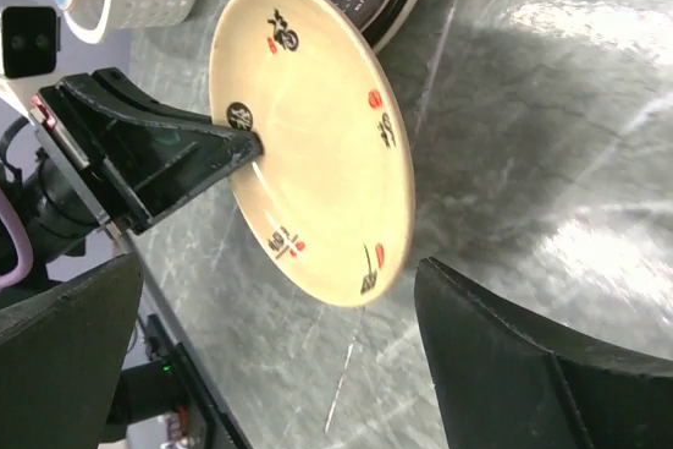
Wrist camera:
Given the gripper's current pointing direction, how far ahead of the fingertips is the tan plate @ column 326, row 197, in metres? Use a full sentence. Projected onto the approach axis, the distance from the fingertips to the tan plate @ column 326, row 197 comes to 0.078 metres.
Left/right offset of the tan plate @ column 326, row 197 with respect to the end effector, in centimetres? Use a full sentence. Measured left/right from the fingertips, the tan plate @ column 326, row 197 sits 2.2 centimetres right.
